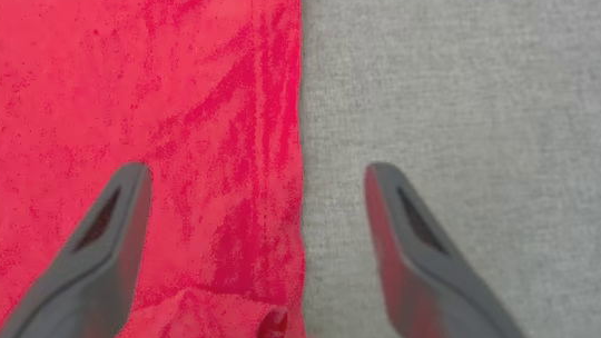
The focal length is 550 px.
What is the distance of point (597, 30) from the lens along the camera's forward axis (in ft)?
0.665

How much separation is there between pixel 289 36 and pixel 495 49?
0.241 feet

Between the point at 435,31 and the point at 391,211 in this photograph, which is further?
the point at 435,31

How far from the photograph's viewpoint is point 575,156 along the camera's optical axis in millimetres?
191

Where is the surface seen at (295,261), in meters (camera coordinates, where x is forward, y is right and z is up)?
(0.175, -0.002, -0.029)

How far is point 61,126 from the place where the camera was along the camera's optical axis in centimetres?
18.5

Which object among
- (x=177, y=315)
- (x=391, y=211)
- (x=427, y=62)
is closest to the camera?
(x=391, y=211)

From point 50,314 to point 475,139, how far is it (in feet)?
0.506

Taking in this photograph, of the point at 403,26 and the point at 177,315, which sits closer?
the point at 177,315

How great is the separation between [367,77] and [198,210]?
76 mm

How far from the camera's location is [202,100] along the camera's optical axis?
0.187 metres

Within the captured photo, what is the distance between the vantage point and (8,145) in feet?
0.601

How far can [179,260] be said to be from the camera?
0.174m

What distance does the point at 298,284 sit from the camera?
0.570 feet

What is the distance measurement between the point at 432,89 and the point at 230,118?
7.1cm

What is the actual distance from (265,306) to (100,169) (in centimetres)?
7.3

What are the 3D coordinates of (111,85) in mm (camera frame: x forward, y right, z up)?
(189, -68, 30)

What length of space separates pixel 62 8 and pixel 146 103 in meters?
0.053

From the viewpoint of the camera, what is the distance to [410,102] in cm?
19.3

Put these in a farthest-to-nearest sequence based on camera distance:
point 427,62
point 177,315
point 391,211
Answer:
1. point 427,62
2. point 177,315
3. point 391,211

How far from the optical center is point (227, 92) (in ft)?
0.615

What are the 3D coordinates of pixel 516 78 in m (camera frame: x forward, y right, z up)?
(0.196, 0.075, 0.032)

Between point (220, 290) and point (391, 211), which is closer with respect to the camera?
point (391, 211)
